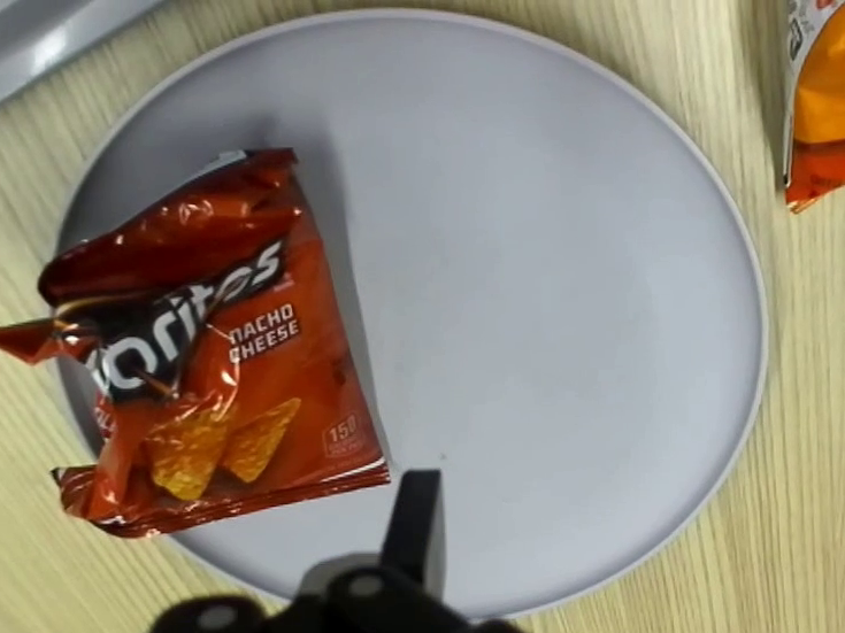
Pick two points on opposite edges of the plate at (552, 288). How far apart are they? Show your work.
True size ≈ 24.7 cm
Edges: (219, 49), (707, 496)
Size in the image = √((707 - 219)² + (496 - 49)²) = 662 px
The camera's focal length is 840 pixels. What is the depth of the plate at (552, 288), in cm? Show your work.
Depth = focal length · true size / size in the image = 840 · 24.7 / 662 = 31.3 cm
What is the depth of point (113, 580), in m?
0.393
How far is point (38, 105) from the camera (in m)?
0.271
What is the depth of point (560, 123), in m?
0.274
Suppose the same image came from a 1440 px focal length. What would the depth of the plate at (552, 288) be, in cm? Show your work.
Depth = focal length · true size / size in the image = 1440 · 24.7 / 662 = 53.7 cm
